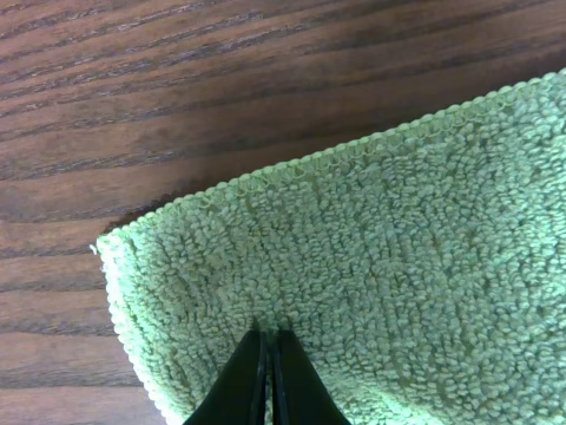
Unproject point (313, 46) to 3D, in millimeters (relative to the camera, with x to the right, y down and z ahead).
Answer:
(7, -39, 89)

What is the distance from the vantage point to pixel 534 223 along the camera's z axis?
8.5 cm

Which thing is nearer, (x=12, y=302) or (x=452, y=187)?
(x=452, y=187)

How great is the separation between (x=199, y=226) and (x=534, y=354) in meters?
0.082

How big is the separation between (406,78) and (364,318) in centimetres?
5.6

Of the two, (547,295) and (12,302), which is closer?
(547,295)

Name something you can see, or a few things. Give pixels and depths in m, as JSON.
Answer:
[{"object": "cloth", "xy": [418, 237], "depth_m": 0.088}]

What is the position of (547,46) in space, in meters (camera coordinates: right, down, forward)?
(0.057, -0.035, 0.084)

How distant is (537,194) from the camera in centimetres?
8.5

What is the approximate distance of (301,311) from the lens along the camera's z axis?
0.301 feet

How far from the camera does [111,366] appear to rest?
10.5cm

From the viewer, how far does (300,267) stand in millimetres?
91

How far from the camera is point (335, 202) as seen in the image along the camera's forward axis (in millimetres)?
89

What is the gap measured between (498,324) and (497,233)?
0.021 m

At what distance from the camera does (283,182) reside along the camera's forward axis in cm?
8.9

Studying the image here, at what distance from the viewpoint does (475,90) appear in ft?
0.283

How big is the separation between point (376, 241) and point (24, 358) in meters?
0.106
